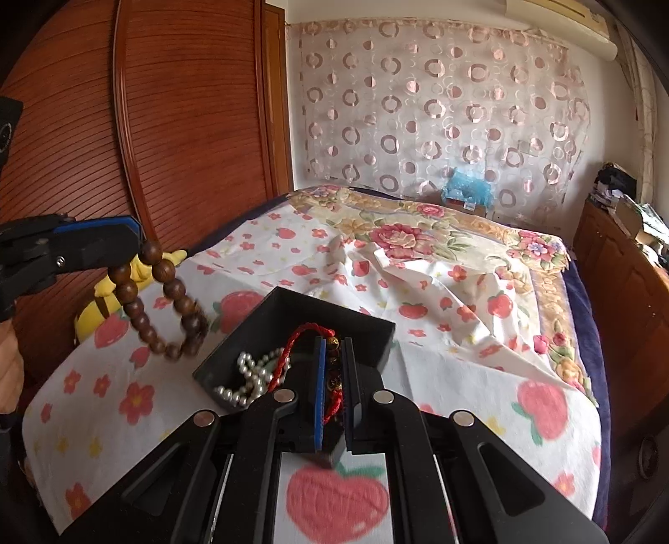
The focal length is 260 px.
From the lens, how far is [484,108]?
121.8cm

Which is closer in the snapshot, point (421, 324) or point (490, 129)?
point (421, 324)

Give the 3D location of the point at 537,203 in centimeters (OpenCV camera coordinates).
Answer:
(146.1, -56.6, 134.4)

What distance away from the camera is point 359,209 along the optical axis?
1201 millimetres

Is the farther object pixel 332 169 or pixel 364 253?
pixel 332 169

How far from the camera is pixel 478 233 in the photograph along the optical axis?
39.59 inches

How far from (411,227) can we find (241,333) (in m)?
0.990

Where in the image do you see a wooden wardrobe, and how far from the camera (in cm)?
[188,126], 71.4 cm

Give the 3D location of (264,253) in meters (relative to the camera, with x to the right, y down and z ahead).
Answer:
(-0.227, -0.096, 0.830)

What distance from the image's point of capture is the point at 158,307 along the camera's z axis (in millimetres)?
318

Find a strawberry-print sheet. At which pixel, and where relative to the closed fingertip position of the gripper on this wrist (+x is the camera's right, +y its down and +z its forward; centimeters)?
(460,398), offset (12.0, 7.3, 7.7)

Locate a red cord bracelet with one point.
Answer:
(301, 335)

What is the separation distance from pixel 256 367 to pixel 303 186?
224.2 centimetres

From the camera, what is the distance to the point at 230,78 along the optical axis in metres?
0.768

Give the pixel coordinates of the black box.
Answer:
(356,331)

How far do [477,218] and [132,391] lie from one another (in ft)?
4.360

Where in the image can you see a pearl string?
[247,377]

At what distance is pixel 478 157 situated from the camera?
4.802ft

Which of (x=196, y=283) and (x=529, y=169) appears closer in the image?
(x=196, y=283)

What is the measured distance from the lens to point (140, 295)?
34.1cm

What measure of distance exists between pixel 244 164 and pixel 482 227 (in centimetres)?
112.8

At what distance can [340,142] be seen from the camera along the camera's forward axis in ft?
6.068
